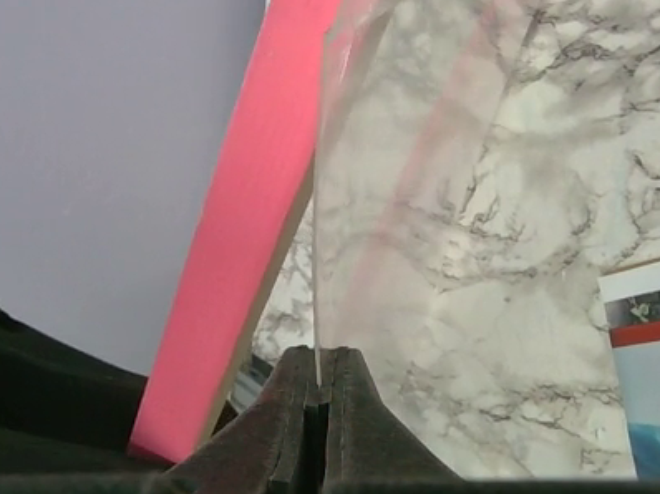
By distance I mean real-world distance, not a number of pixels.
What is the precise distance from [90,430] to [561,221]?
294 millimetres

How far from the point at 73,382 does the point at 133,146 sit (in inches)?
24.46

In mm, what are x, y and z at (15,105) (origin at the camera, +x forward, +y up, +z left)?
(722, 153, 341)

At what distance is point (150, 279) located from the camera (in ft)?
2.655

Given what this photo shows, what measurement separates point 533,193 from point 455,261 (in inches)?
3.48

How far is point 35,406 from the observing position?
204 mm

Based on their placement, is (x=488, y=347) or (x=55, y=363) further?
(x=488, y=347)

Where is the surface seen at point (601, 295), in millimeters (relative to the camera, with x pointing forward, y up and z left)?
(367, -28, -156)

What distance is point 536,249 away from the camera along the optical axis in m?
0.410

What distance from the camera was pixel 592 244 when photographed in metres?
0.372

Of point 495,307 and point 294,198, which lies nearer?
point 294,198

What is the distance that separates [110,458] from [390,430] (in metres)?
0.122

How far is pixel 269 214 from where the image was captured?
156 mm

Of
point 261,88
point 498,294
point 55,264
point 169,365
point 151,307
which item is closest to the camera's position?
point 261,88

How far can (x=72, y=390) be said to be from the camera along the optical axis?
204 mm

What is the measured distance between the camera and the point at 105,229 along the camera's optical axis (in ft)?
2.553

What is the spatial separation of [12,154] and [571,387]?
626mm

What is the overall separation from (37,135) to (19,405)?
603mm

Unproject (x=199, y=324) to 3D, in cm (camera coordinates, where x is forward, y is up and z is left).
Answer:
(17.4, -2.1, 3.4)

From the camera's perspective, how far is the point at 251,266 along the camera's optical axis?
162 millimetres

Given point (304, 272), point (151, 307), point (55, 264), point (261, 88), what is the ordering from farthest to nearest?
point (151, 307), point (55, 264), point (304, 272), point (261, 88)

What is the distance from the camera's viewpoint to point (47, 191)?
745 millimetres
